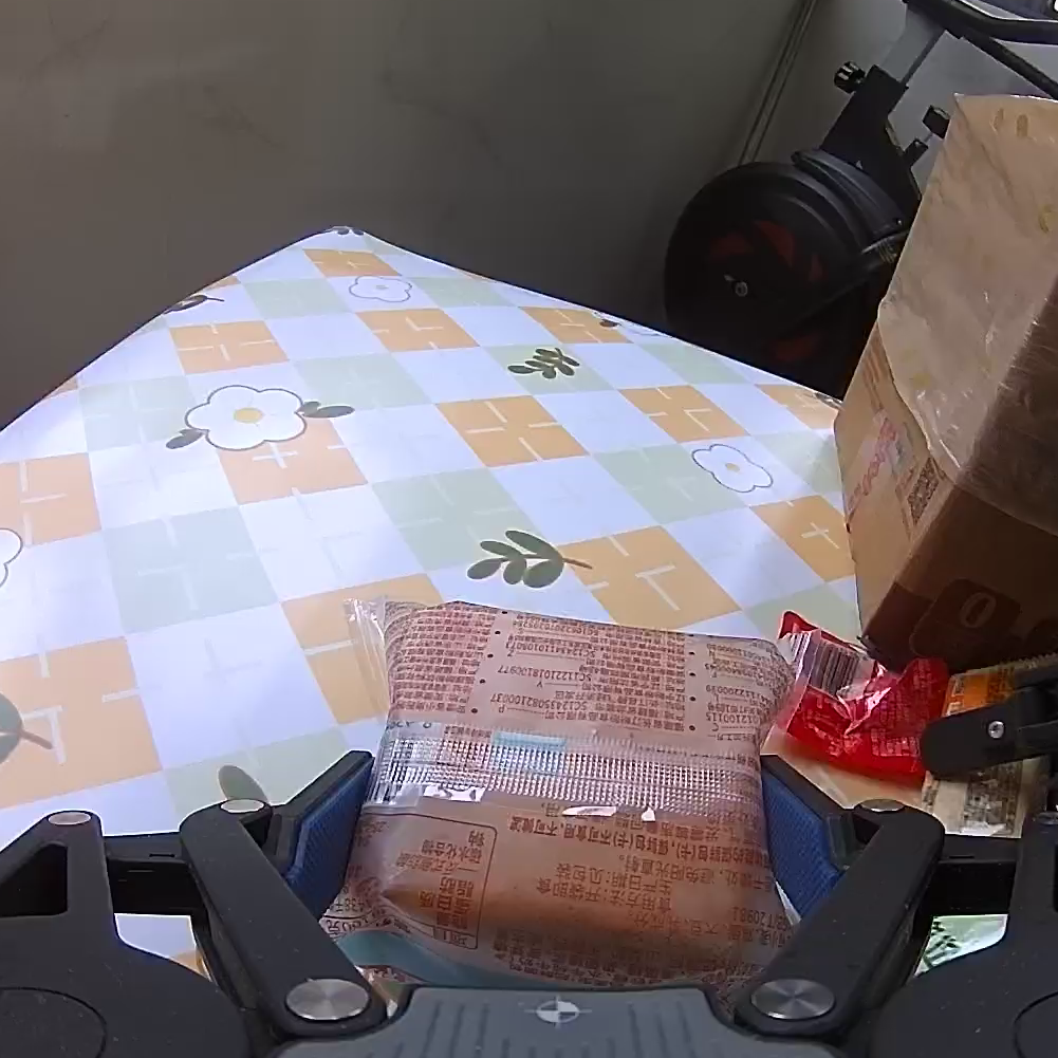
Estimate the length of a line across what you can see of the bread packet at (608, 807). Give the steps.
Actual span ≈ 6.7 cm
Endpoints: (367, 785), (763, 822)
Apparent span = sqrt((763 - 367)^2 + (822 - 785)^2) = 398 px
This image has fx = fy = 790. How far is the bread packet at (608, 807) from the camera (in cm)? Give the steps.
Depth = focal length * actual span / apparent span = 790 * 6.7 / 398 = 13.3 cm
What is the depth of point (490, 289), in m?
0.499
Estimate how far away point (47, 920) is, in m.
0.062
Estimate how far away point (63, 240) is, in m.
0.769
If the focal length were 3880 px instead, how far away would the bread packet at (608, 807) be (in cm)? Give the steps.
Depth = focal length * actual span / apparent span = 3880 * 6.7 / 398 = 65.3 cm
